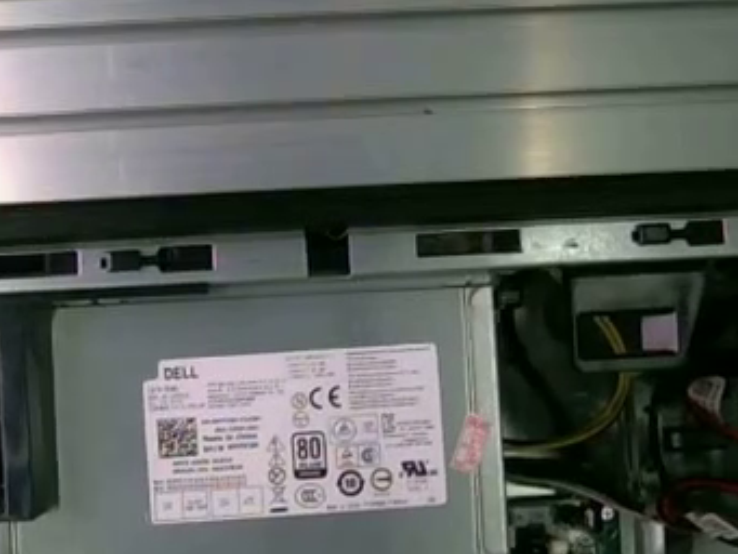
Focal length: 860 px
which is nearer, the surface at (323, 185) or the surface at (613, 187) The surface at (613, 187) is in front.
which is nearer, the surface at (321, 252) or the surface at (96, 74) The surface at (321, 252) is in front.
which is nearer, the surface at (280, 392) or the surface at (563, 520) The surface at (280, 392) is in front.
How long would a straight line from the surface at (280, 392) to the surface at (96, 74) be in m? Close to 0.217 m.
